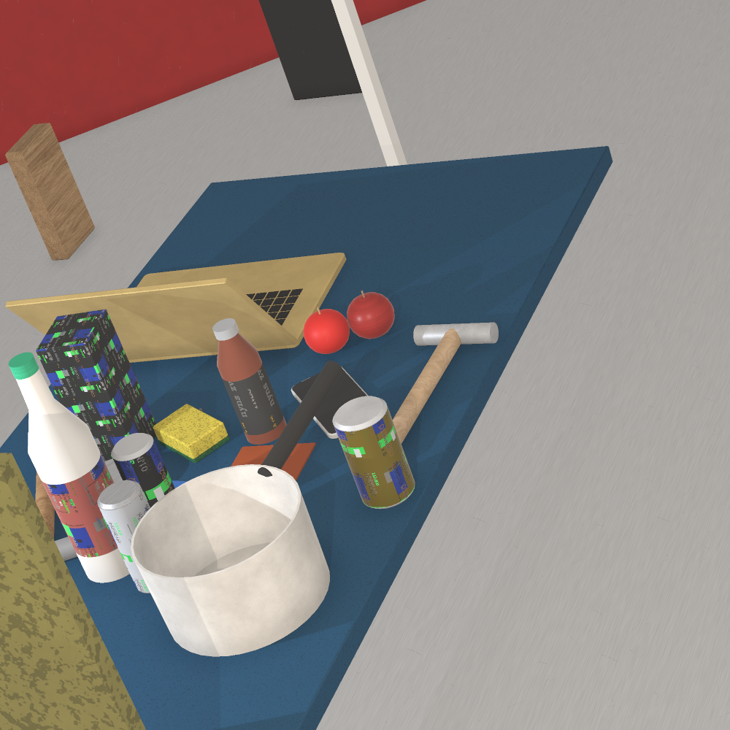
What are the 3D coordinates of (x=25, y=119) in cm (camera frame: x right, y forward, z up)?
(-99.7, 592.7, 72.0)

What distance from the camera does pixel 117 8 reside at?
5837 millimetres

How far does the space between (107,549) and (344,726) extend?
113.3cm

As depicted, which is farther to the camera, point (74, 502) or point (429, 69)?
point (429, 69)

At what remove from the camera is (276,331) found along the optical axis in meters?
2.702

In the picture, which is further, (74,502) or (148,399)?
(148,399)

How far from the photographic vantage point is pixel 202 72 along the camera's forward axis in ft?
19.633

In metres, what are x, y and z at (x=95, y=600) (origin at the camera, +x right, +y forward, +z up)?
(-0.318, 2.391, -0.279)

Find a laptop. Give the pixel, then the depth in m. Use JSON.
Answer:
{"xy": [201, 305], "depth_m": 2.643}

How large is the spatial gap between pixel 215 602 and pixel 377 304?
2.038ft

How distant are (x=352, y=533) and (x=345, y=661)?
8.01 inches

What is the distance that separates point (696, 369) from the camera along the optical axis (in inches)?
156.97

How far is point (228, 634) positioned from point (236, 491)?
0.657ft

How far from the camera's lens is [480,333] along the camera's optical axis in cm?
259.1

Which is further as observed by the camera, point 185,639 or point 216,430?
point 216,430

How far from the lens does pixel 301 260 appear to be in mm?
2927

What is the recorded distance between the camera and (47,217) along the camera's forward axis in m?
5.225

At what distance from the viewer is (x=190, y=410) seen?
8.643 feet
